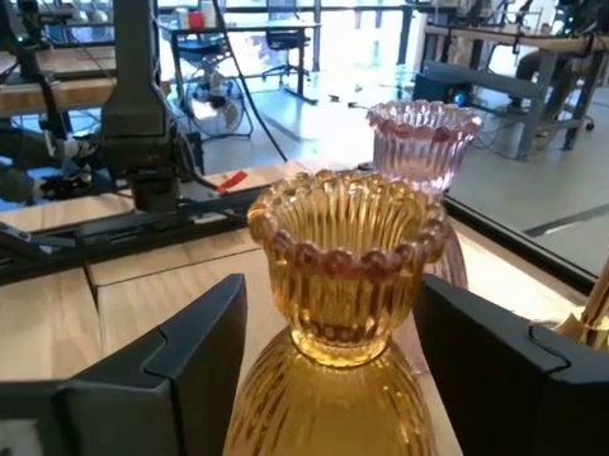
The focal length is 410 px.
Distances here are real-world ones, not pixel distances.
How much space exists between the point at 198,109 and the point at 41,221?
10.026ft

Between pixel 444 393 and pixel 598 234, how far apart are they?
8.477 feet

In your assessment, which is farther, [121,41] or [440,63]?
[440,63]

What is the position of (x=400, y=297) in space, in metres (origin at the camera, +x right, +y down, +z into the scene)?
(0.021, 0.015, 0.092)

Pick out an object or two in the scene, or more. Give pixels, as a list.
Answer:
- upright ribbed amber glass holder (343, 285)

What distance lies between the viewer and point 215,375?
7.6 centimetres

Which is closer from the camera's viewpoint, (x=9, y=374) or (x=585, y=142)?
(x=9, y=374)

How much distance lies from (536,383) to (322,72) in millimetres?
5228

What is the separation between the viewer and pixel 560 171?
2.894 meters

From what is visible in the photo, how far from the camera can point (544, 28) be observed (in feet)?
9.786

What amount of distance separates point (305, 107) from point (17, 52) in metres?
3.211

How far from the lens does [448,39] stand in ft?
11.696

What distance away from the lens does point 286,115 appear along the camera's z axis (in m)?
3.956

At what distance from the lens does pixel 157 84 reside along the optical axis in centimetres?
45.0

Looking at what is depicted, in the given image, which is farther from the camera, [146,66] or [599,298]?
[146,66]

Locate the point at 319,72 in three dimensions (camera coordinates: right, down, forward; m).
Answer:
(0.174, -1.856, 4.910)

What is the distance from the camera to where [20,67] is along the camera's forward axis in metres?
1.258

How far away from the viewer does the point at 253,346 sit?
360 millimetres
